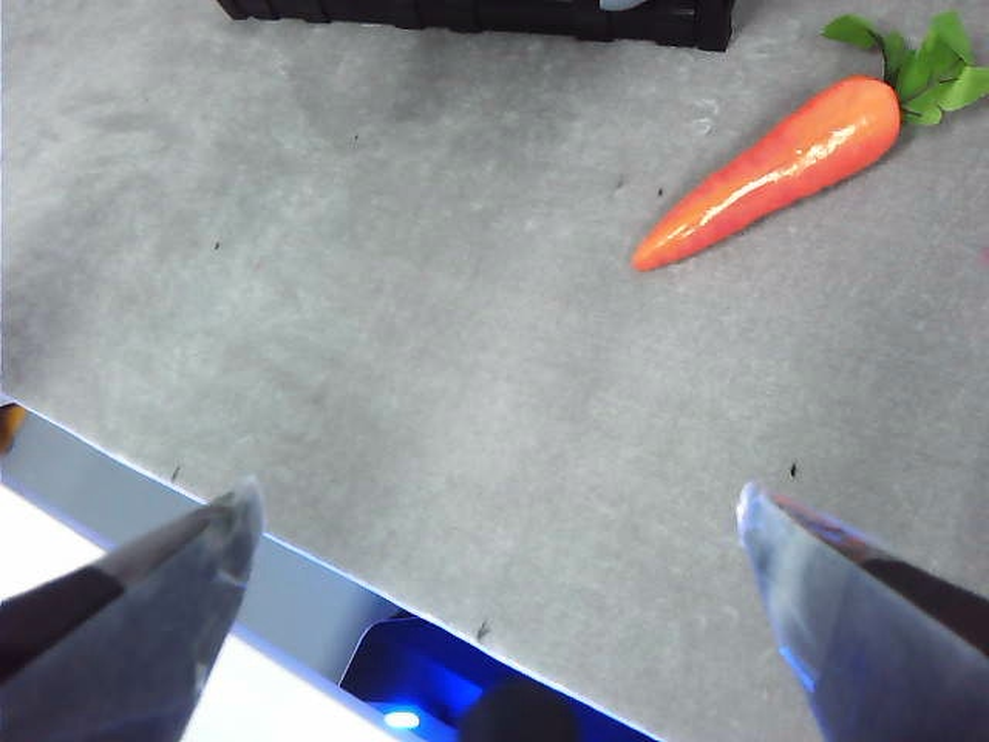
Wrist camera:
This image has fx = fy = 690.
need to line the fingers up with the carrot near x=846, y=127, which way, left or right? Confirmed: right.
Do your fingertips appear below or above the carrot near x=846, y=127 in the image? The fingertips appear below the carrot near x=846, y=127 in the image.
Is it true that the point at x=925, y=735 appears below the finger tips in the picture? Yes.
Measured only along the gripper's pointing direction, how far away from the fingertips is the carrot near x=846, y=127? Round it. Approximately 0.23 metres.
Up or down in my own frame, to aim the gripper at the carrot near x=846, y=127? Move the gripper up.
